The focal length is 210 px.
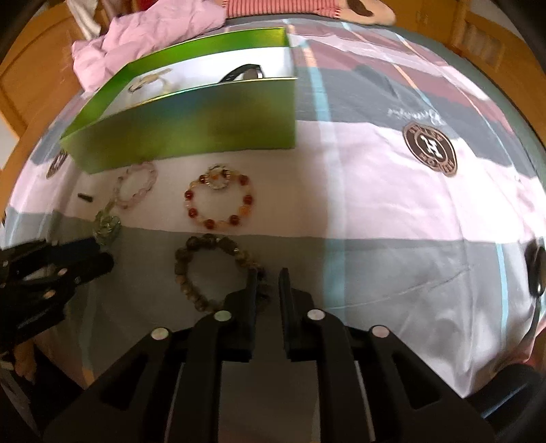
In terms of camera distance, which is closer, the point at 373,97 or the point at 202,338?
the point at 202,338

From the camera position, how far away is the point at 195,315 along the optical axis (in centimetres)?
12.7

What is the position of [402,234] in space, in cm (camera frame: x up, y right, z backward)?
(-1.0, 10.4, -14.2)

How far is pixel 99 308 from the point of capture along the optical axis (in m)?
0.128

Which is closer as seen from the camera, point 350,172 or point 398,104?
point 350,172

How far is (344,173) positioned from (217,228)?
0.371ft

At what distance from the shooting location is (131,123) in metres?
0.144

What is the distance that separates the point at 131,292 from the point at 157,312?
0.030 meters

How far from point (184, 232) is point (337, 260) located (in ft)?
0.381

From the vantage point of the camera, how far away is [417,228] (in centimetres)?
14.3

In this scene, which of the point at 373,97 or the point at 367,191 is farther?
the point at 373,97

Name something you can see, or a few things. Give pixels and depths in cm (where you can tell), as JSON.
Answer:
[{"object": "pink bead bracelet", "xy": [136, 185]}, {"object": "green box", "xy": [191, 119], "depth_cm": 15.0}, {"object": "white watch", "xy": [149, 79], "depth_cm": 19.3}, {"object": "grey-green charm bracelet", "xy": [106, 226]}, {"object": "pink quilt", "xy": [149, 30]}, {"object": "black watch", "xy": [244, 71], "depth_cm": 19.6}]

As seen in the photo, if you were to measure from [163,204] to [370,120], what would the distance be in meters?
0.232

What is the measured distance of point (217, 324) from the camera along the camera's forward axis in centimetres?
7.0

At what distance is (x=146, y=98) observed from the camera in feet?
0.880

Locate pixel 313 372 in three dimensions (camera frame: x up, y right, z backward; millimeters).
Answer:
(-96, 27, -106)

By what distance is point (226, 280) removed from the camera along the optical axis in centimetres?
13.8

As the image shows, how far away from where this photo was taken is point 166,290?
13.6cm
